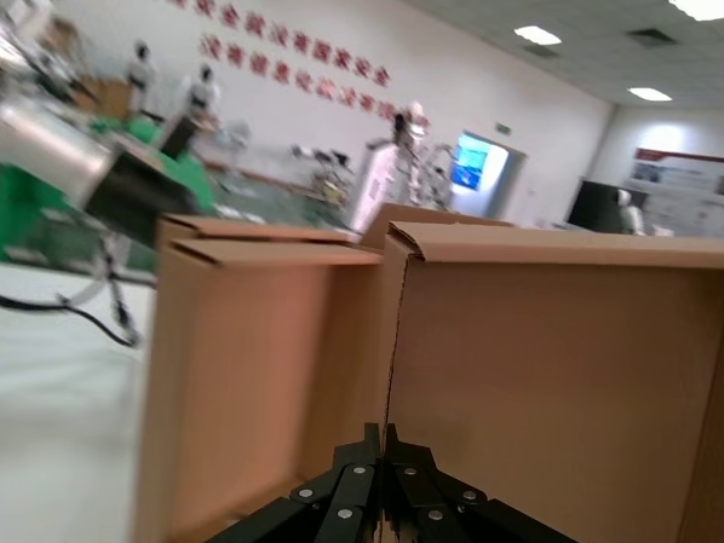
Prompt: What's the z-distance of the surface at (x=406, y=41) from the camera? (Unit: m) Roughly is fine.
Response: I'd estimate 4.4m.

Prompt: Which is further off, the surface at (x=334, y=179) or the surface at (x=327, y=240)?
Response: The surface at (x=334, y=179) is deeper.

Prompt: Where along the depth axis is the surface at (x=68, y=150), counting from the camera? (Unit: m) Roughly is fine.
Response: Its depth is about 0.4m.

